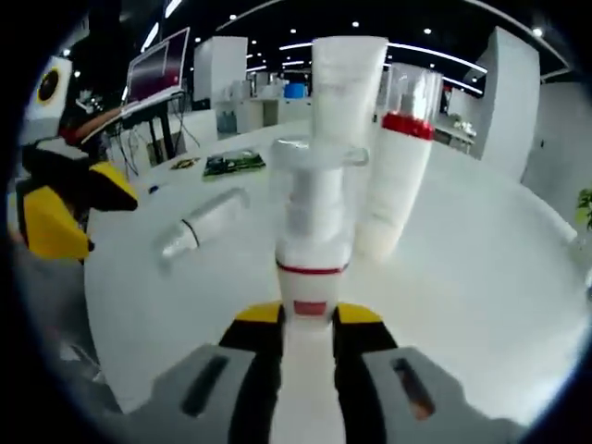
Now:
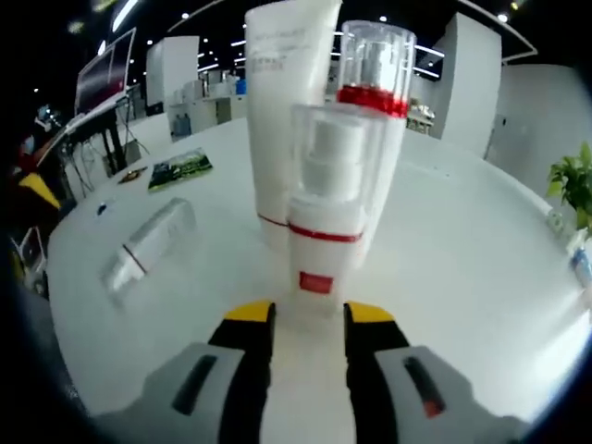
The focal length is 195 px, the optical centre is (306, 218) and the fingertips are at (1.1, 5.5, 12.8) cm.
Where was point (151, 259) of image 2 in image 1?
[206, 234]
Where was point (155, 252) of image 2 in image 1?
[212, 229]
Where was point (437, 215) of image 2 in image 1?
[461, 230]
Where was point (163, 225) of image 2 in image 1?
[222, 208]
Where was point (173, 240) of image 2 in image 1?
[229, 221]
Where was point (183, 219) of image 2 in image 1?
[241, 205]
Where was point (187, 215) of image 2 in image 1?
[244, 202]
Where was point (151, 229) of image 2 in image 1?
[210, 210]
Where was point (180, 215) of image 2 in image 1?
[239, 202]
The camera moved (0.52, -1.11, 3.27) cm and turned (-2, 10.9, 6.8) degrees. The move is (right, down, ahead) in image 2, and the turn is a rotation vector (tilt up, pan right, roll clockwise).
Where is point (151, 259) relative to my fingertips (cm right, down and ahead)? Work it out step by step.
Match in image 1: (206, 234)
Lens distortion: too large to triangulate
Depth ≈ 13.2 cm
Right of the camera ≈ -14.1 cm
Down from the camera ≈ 3.8 cm
From the fingertips = (right, down, depth) − fingertips = (-14.1, 3.8, 13.2) − (1.1, 5.5, 12.8) = (-15.2, -1.7, 0.4) cm
Would closing now pinch that exact spot? no
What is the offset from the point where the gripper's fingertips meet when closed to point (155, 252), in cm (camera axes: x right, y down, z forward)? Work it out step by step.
Match in image 1: (212, 229)
Lens distortion: too large to triangulate
Depth ≈ 13.7 cm
Right of the camera ≈ -13.8 cm
Down from the camera ≈ 3.2 cm
From the fingertips = (right, down, depth) − fingertips = (-13.8, 3.2, 13.7) − (1.1, 5.5, 12.8) = (-14.9, -2.3, 0.9) cm
Would closing now pinch that exact spot? no
